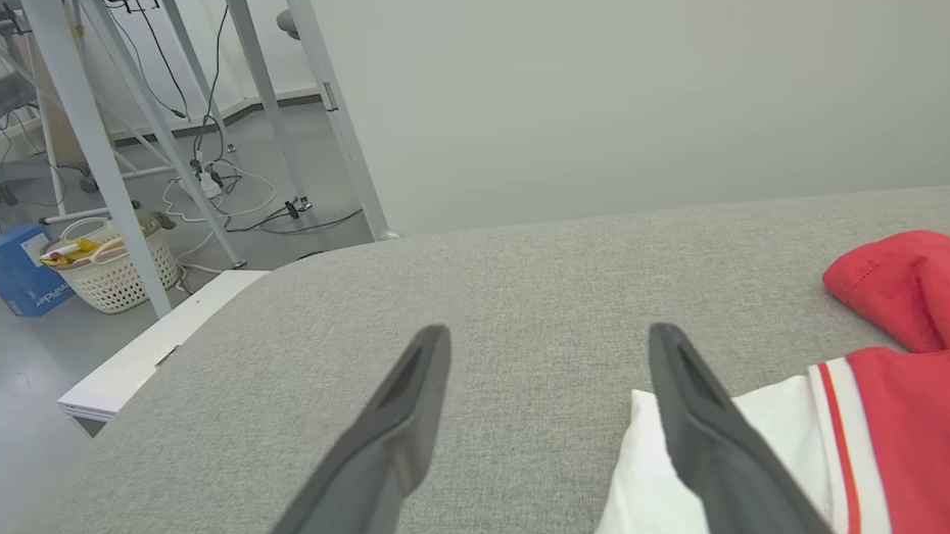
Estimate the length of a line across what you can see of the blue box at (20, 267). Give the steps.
True size ≈ 21.9 cm
Endpoints: (3, 232), (42, 314)
Size in pixels = √((42 - 3)² + (314 - 232)²) = 91 px
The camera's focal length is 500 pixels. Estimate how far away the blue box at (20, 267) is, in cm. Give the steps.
Depth = focal length × true size / size in pixels = 500 × 21.9 / 91 = 120.3 cm
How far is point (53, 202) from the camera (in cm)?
195.8
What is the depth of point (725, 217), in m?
0.392
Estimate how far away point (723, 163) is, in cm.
62.0
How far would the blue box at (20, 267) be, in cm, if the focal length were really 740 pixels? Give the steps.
Depth = focal length × true size / size in pixels = 740 × 21.9 / 91 = 178.1 cm
